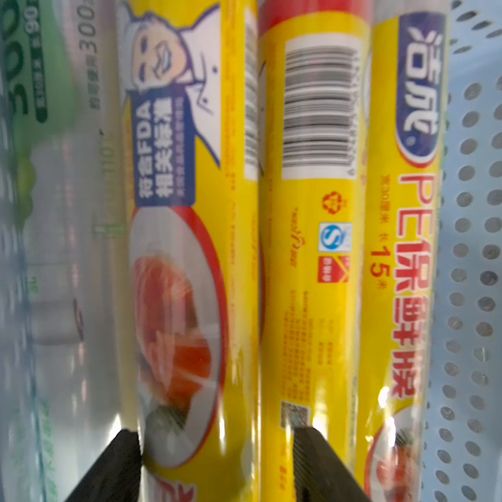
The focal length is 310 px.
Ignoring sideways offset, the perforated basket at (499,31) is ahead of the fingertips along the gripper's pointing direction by 12.6 cm.
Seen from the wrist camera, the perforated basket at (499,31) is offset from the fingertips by 14.3 cm right.
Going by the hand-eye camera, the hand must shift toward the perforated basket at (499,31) up.
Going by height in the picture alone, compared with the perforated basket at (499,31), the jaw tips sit lower.
